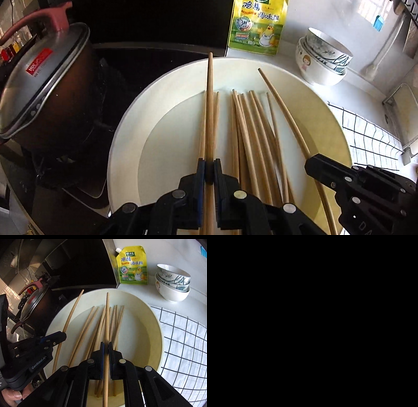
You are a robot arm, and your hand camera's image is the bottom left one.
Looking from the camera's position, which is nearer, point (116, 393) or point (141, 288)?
point (116, 393)

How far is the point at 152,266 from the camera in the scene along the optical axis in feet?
0.768

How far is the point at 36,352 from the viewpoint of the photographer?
0.076 metres

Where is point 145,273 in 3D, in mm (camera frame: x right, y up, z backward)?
(168, 202, -260)

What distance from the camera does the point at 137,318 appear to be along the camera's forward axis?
0.204 metres

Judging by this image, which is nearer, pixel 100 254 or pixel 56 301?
pixel 100 254

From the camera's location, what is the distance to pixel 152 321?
0.142 metres

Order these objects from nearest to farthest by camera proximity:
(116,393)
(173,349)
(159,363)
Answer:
(159,363)
(116,393)
(173,349)

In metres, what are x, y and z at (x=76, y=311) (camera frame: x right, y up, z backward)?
(-0.090, 0.040, -0.269)

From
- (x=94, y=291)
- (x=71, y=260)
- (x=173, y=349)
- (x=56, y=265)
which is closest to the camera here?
(x=173, y=349)

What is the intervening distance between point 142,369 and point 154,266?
0.354 m

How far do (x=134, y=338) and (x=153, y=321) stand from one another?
6.3 centimetres

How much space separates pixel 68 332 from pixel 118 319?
161mm

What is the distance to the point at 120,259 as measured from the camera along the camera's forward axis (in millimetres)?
265

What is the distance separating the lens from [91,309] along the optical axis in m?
0.268

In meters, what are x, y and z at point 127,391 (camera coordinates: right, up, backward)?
(0.016, -0.048, -0.042)

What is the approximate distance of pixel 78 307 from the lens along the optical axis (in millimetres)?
264

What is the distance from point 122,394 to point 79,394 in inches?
5.24

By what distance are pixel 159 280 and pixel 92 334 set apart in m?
0.256

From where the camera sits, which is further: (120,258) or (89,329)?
(120,258)

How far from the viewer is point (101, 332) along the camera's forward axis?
21.1 centimetres

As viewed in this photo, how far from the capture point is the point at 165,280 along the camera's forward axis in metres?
0.164

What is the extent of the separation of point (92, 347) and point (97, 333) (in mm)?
37
